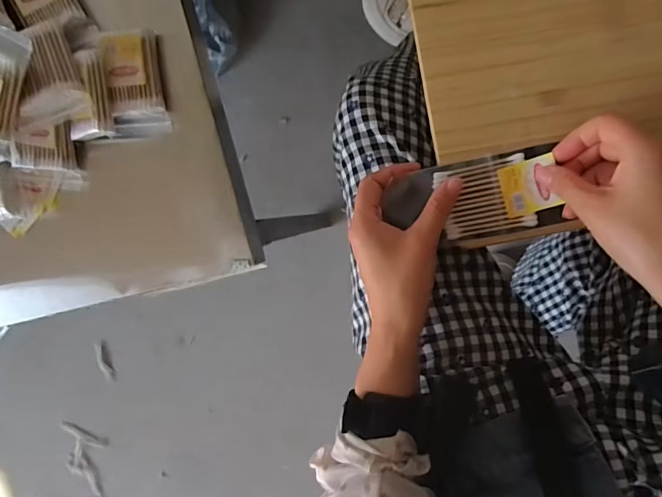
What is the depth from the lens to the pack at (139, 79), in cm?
40.7
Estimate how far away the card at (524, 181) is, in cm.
33.9
